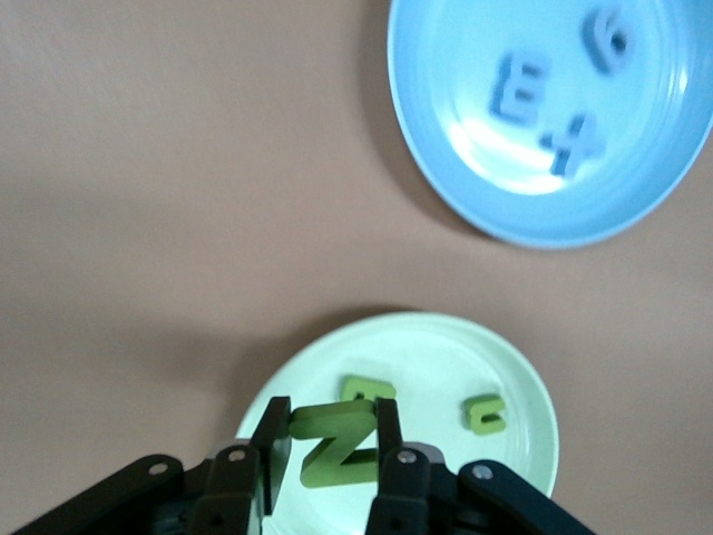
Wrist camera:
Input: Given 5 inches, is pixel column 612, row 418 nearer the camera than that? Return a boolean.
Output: false
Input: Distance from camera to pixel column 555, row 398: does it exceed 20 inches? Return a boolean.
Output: false
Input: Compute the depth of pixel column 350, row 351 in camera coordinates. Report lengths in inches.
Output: That's 9.9 inches.
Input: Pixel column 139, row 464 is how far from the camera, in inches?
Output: Roughly 4.3 inches from the viewpoint.
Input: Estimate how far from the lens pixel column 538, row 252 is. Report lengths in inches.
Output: 10.9 inches or so.
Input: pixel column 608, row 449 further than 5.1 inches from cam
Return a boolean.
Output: true
